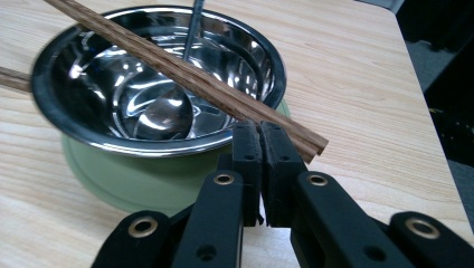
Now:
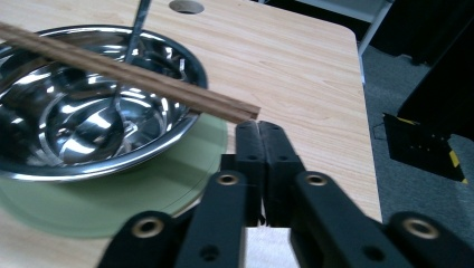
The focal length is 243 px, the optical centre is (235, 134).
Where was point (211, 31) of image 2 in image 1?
[251, 15]
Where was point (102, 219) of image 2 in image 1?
[185, 199]
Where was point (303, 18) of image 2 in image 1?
[339, 0]
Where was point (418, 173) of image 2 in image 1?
hidden
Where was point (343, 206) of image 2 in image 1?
on the gripper
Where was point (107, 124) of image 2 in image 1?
[174, 107]
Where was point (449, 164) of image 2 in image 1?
[472, 152]
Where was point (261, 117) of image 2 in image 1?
[318, 99]
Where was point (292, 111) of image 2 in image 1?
[347, 92]
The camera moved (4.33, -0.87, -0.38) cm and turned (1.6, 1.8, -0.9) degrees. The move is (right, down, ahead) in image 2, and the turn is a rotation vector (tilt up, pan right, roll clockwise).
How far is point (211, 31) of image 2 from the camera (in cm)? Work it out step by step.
In image 1: (251, 15)
Lens distortion: small
With the camera's turn undone = (251, 15) rotated by (-1.6, -1.8, 0.9) degrees = (245, 24)
Parallax in x = 245 - 211 = 34 px
Pixels from centre = 245 - 235 = 10 px
Depth = (focal length * move right - pixels from centre * move ahead) / parallax = (243 * 4.33 - 10 * (-0.38)) / 34 = (1052.19 - (-3.8)) / 34 = 1055.99 / 34 = 31.1 cm
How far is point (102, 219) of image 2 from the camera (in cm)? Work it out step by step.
In image 1: (185, 199)
Lens distortion: small
With the camera's turn undone = (185, 199) rotated by (-1.6, -1.8, 0.9) degrees = (175, 206)
Parallax in x = 175 - 102 = 73 px
Pixels from centre = 175 - 235 = -60 px
Depth = (focal length * move right - pixels from centre * move ahead) / parallax = (243 * 4.33 - (-60) * (-0.38)) / 73 = (1052.19 - 22.8) / 73 = 1029.39 / 73 = 14.1 cm
